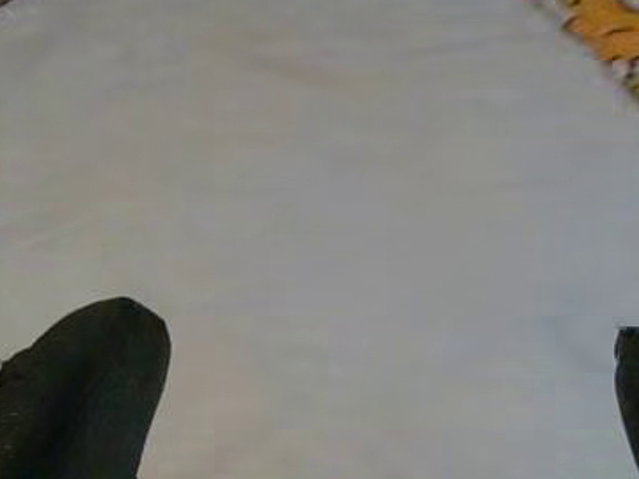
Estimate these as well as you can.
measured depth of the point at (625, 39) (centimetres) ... 67.1
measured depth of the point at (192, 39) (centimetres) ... 83.1
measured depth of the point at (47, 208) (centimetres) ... 52.7
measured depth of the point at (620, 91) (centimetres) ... 59.8
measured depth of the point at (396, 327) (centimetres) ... 38.1
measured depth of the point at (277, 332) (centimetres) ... 38.5
